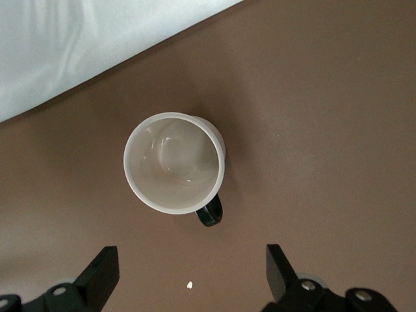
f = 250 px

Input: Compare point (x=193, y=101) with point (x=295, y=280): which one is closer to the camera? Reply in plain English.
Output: Point (x=295, y=280) sits closer.
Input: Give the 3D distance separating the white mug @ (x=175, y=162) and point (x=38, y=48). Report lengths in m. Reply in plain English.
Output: 0.228 m or so.
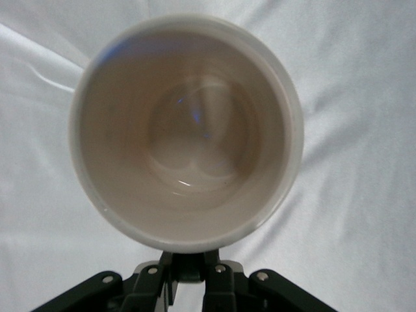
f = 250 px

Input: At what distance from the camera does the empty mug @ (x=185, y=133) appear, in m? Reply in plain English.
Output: Estimated at 0.182 m.
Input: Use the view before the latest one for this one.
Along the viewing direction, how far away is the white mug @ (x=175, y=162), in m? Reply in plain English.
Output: About 0.322 m from the camera.
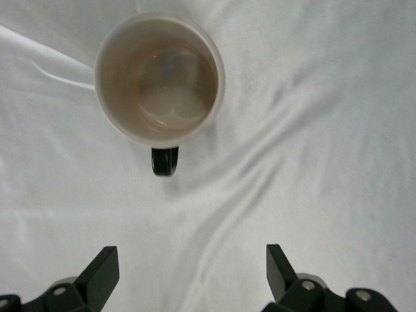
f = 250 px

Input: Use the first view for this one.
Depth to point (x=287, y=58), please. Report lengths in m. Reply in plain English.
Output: Approximately 0.289 m.
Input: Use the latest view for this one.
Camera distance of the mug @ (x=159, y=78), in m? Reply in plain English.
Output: The mug @ (x=159, y=78) sits about 0.251 m away.
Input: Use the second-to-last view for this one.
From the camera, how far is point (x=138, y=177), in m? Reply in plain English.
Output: 0.151 m.
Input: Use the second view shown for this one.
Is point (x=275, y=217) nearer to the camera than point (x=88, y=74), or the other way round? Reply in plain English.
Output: Point (x=88, y=74) is nearer.
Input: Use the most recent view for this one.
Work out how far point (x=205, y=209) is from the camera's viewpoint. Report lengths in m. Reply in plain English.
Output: It's about 0.281 m away.
